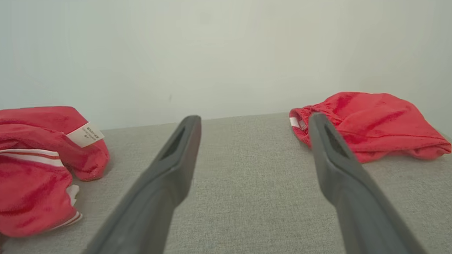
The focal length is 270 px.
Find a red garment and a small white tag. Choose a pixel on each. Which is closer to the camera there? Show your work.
Red garment: pixel (380, 123), depth ≈ 36.8 cm
Small white tag: pixel (85, 135), depth ≈ 31.6 cm
Comparison: 31.6 < 36.8
Closer to the camera: small white tag
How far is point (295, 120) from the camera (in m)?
0.429
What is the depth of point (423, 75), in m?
0.683
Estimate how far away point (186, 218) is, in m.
0.270
